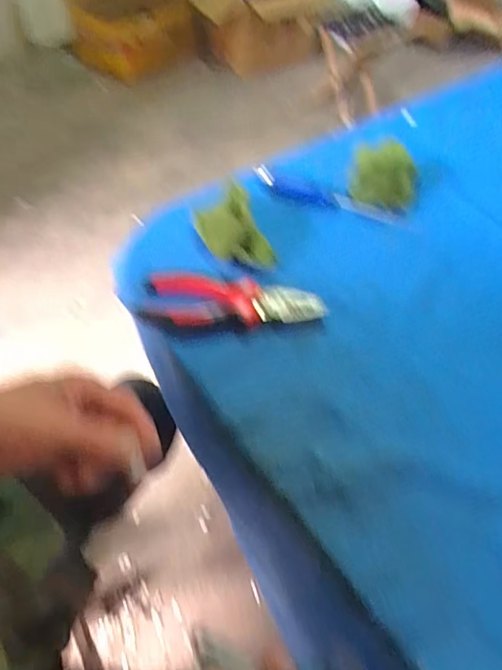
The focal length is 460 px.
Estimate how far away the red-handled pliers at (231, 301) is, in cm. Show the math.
Edges: (136, 310), (327, 310)
True size across the view ≈ 16.7 cm
Size in the image = 327 - 136 = 191 px
Distance = focal length * true size / size in the image = 460 * 16.7 / 191 = 40.2 cm
